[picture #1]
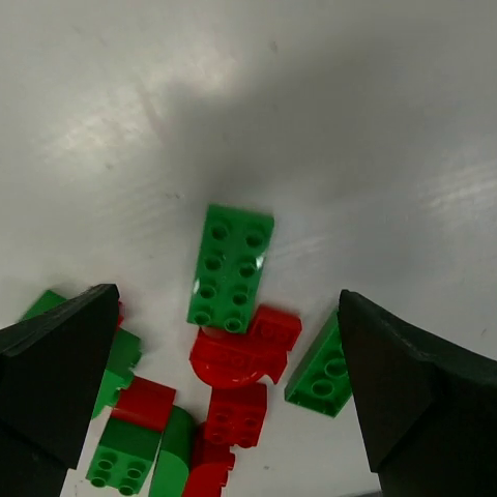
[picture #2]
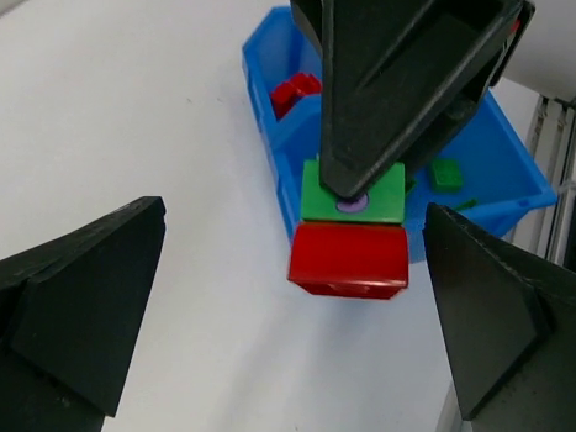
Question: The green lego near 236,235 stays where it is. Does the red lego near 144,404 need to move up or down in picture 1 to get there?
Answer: Up

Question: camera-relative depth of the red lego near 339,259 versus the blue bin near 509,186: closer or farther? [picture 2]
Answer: Closer

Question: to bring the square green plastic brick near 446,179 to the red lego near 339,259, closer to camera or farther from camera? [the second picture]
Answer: Closer

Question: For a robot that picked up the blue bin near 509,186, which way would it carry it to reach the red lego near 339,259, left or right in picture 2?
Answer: Left

